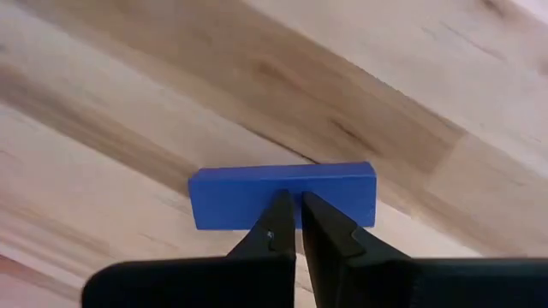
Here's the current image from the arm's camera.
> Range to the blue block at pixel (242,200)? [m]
0.116 meters
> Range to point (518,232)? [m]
0.126 meters
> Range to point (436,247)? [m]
0.131 meters
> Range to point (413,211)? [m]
0.125 meters
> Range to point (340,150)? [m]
0.118 meters
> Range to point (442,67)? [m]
0.105 meters
